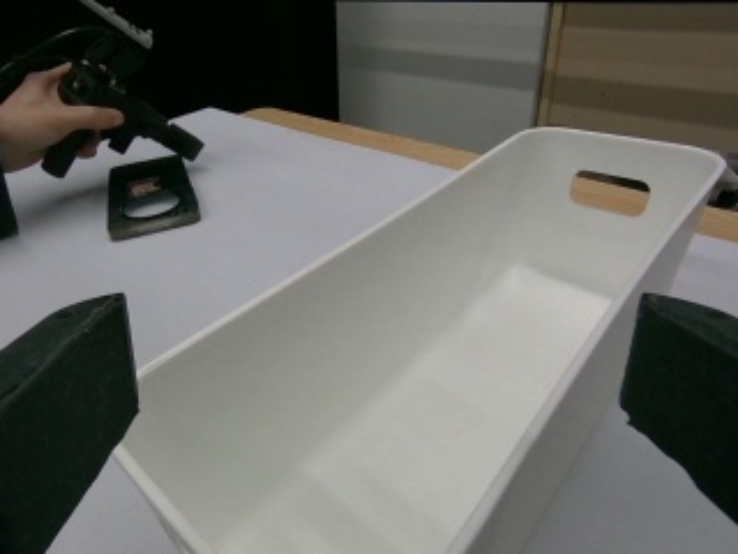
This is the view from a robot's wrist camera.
range to the spot at (441, 130) ... 1.702 m
closest between the bin near (443, 379) and the spot at (612, 56) ... The bin near (443, 379)
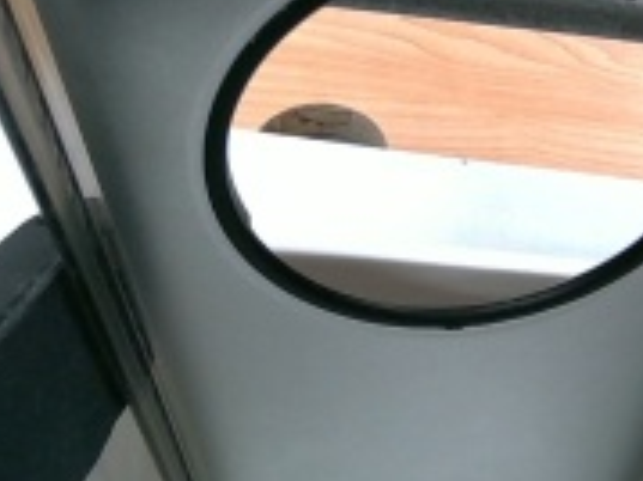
range to the spot at (267, 152) ... 0.263 m
closest between the spot at (526, 98) and the spot at (475, 184) ... The spot at (475, 184)
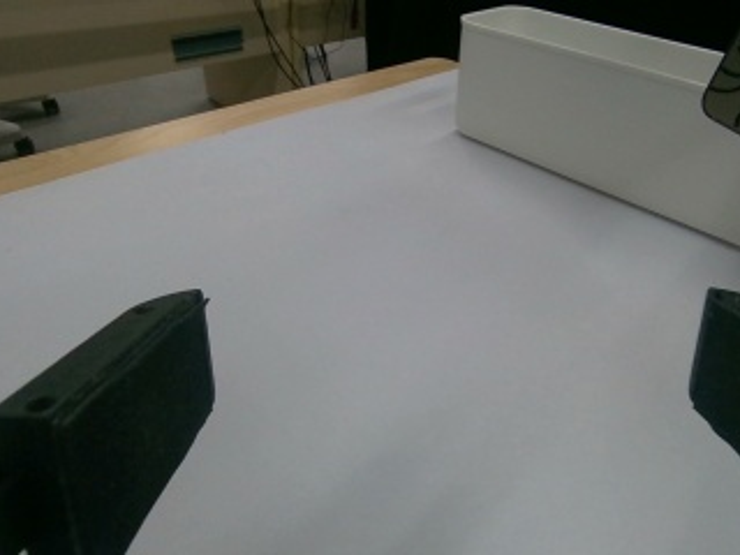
range to the spot at (165, 28) ... 1.341 m
closest between the spot at (671, 227) and the spot at (40, 341) ... The spot at (40, 341)
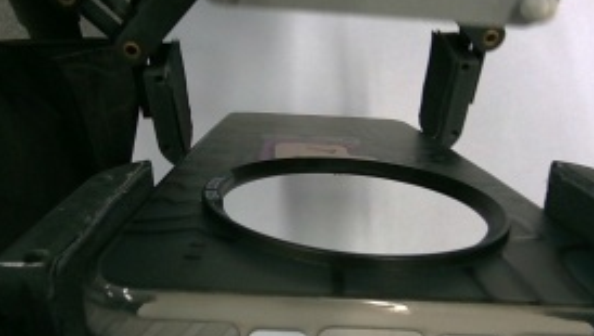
range to the spot at (150, 31) ... 0.137 m
